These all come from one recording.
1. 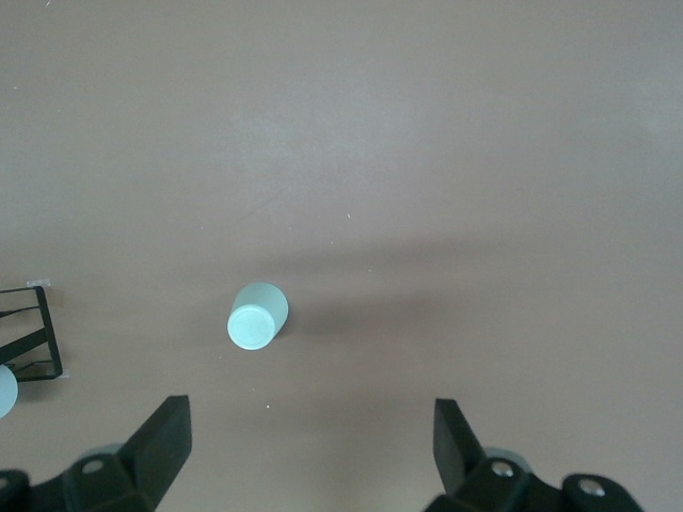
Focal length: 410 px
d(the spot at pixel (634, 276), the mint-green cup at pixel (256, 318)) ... 52.1 cm.
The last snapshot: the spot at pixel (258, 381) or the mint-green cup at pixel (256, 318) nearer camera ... The mint-green cup at pixel (256, 318).
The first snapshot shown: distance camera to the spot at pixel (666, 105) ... 53.7 cm.
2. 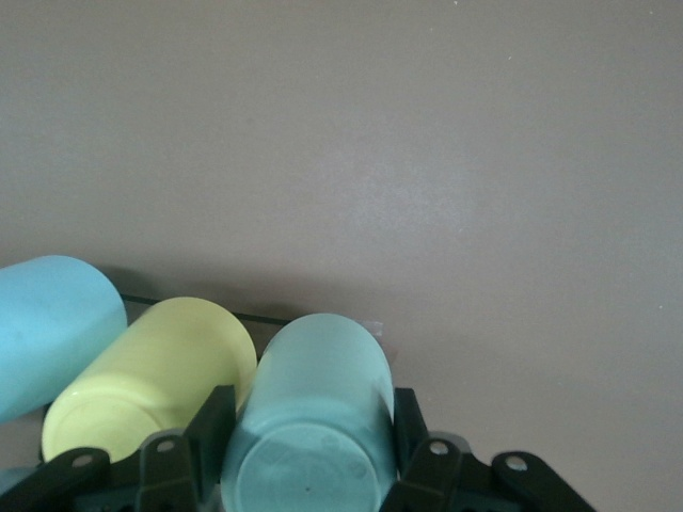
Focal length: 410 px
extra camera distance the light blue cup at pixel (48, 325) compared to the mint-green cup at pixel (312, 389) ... 4.3 cm.
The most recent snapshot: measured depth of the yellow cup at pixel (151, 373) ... 16.5 cm.
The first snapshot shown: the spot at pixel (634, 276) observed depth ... 57.5 cm.
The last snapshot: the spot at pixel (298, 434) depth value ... 12.8 cm.
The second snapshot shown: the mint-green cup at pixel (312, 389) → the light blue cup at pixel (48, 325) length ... 13.0 cm.
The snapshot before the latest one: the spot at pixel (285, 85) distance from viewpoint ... 52.3 cm.
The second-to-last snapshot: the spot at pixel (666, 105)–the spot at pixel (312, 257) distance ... 50.8 cm.
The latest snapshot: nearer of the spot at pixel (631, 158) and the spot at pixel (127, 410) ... The spot at pixel (127, 410).
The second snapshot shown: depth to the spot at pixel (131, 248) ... 30.7 cm.
